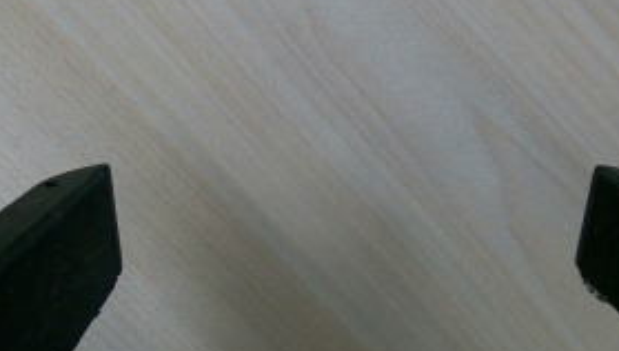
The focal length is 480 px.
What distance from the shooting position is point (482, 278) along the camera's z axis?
139 mm

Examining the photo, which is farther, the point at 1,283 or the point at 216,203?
the point at 216,203

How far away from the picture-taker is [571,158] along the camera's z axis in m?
0.143

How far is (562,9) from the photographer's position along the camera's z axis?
143 millimetres

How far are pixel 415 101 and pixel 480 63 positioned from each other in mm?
23

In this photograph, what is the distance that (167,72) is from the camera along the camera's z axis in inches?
5.14

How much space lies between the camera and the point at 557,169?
0.466 feet

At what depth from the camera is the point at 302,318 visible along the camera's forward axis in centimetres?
13.3

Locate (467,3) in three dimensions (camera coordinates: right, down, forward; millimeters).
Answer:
(47, -51, 140)

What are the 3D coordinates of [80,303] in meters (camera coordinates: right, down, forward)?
(-0.037, 0.021, 0.079)

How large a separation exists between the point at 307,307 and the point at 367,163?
4.3 cm

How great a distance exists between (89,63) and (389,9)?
0.085 metres

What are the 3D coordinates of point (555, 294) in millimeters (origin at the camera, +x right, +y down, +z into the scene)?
(71, 34, 141)

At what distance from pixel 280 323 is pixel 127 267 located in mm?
44

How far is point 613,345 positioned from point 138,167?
145 mm

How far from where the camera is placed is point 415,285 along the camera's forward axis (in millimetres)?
137

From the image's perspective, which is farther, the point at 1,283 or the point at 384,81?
the point at 384,81

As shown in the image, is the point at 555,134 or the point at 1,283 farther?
the point at 555,134

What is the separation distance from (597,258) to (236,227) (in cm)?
8.4

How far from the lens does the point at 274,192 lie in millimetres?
133

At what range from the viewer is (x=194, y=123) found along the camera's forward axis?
0.131 metres
